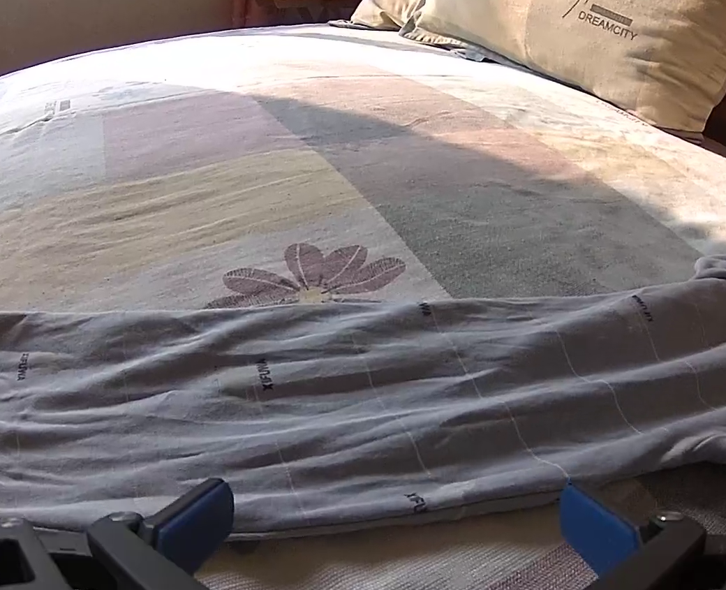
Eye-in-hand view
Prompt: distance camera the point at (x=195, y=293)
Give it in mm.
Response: I'd estimate 263 millimetres.

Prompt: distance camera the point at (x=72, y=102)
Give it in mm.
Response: I'd estimate 577 millimetres.

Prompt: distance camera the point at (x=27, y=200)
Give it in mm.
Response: I'd estimate 346 millimetres.

